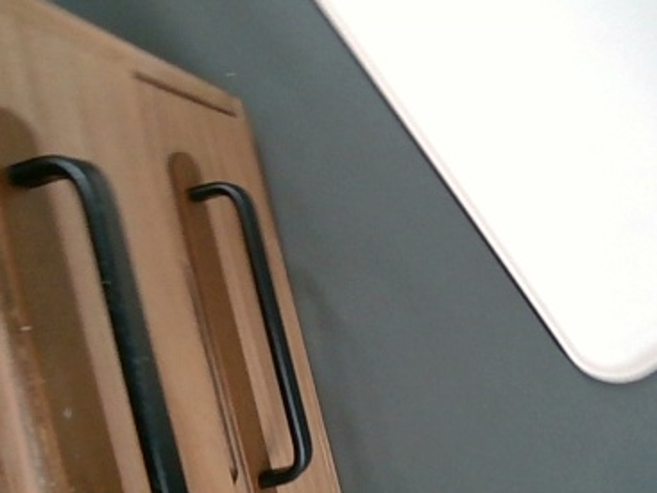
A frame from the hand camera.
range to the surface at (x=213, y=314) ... 372 millimeters
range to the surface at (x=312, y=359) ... 506 millimeters
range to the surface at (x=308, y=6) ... 497 millimeters
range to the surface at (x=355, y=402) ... 497 millimeters
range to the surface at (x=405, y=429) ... 487 millimeters
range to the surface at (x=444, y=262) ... 476 millimeters
